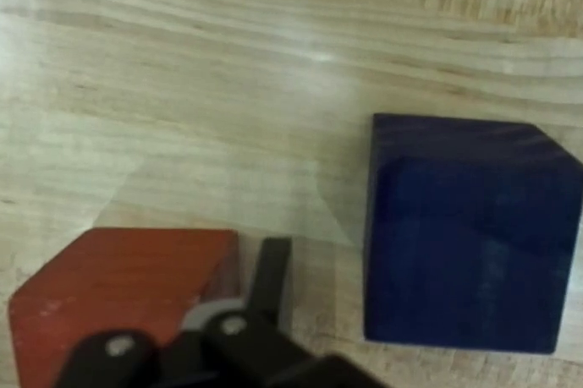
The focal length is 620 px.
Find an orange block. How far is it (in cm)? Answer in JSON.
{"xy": [124, 281], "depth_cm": 16.6}
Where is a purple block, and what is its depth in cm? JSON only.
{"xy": [478, 183], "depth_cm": 14.7}
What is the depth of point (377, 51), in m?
0.185
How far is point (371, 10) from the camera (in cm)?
18.1
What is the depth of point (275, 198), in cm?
20.1
